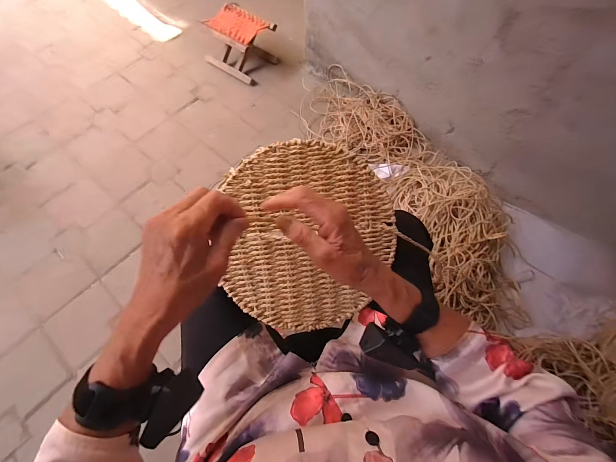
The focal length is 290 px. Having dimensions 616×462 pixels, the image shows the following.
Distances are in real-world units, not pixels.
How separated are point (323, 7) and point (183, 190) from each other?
0.90m

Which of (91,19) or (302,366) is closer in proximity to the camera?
(302,366)

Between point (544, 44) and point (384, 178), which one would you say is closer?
point (544, 44)

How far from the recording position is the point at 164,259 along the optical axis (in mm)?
240

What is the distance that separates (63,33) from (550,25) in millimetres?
2166

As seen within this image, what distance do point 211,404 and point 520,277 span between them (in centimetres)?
114.5

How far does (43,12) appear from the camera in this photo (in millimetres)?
1626

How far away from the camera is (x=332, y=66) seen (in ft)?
4.47

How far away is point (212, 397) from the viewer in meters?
0.40

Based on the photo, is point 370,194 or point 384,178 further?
point 384,178

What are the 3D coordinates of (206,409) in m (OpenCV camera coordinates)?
(-0.138, 0.242, 0.393)

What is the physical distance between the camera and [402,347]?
0.32m

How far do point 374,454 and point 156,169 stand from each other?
121.6 cm

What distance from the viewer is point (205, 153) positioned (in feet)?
3.88

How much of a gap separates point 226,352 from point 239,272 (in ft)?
0.40

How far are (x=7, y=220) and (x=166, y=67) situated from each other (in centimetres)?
93.6

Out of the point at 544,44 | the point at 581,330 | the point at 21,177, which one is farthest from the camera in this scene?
the point at 21,177

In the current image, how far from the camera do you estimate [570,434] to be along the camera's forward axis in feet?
0.81

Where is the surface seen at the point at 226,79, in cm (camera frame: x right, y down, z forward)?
(-39.6, -73.3, 140.4)

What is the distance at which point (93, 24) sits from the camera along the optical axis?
158.0cm

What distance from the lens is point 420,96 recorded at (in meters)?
1.16

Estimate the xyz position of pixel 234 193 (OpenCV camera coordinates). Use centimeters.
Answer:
(-10.7, -5.4, 42.2)

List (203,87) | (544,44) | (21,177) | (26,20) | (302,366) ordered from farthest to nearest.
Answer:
1. (26,20)
2. (203,87)
3. (21,177)
4. (544,44)
5. (302,366)
